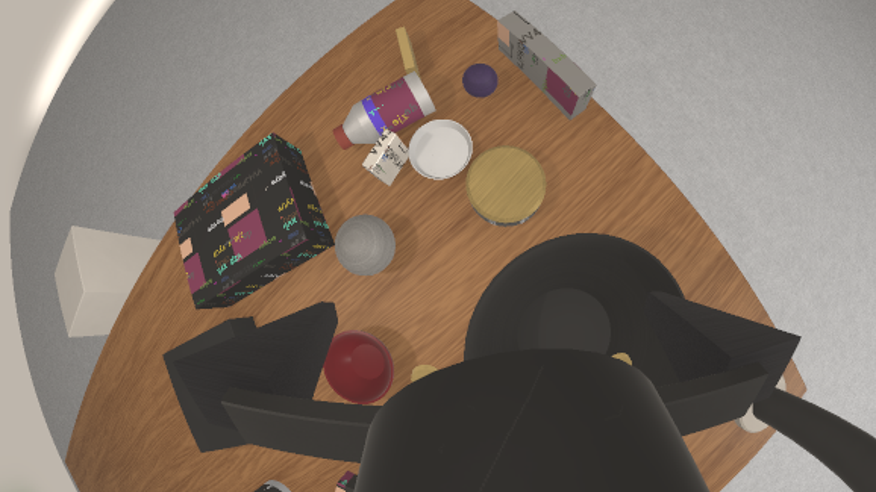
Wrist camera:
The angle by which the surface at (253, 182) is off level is 0 degrees.
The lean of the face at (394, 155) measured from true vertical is 0 degrees.
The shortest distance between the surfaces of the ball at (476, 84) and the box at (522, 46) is 4cm.
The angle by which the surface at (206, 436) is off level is 0 degrees.
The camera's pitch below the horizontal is 78 degrees.
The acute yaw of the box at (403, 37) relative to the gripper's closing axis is 77 degrees.
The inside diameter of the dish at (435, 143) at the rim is 7cm.
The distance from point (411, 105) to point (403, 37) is 11cm.
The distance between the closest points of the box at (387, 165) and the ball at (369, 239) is 4cm.
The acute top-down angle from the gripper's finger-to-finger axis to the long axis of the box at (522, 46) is 54 degrees.
